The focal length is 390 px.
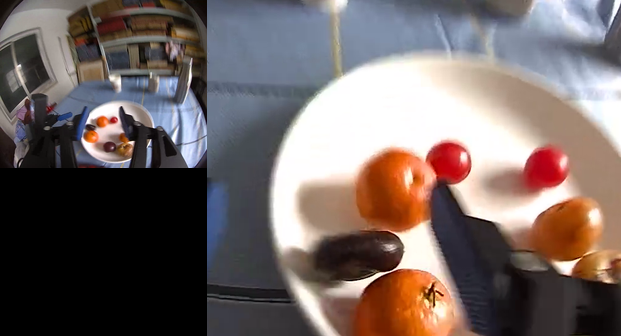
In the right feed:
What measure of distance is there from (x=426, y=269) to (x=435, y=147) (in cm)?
7.7

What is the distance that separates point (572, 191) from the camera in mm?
281

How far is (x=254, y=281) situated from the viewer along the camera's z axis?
0.648ft

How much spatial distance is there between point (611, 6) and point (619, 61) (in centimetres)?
15.1

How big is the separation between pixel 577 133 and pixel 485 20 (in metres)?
0.196

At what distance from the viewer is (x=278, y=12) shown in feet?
1.159

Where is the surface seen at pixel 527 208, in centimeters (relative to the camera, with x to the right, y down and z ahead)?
(8.1, 3.0, 26.5)

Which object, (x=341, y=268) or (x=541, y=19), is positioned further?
(x=541, y=19)

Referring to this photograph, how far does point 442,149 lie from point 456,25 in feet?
0.691

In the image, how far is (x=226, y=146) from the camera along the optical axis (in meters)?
0.243

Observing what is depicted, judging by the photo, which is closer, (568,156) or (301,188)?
(301,188)

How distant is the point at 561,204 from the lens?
0.224 meters

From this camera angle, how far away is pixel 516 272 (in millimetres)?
83

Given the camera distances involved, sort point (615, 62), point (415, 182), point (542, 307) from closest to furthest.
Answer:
point (542, 307) < point (415, 182) < point (615, 62)

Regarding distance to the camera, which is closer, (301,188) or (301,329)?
(301,329)

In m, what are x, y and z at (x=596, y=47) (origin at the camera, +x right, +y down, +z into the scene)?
(0.238, -0.136, 0.438)

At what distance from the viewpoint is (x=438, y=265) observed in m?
0.227

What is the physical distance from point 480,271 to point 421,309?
8.5 centimetres

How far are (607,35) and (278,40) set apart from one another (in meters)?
0.398

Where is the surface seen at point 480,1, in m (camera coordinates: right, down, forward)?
(0.090, -0.200, 0.444)

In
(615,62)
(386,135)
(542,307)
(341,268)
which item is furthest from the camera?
(615,62)

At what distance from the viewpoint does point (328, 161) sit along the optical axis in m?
0.237

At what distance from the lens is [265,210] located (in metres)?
0.224
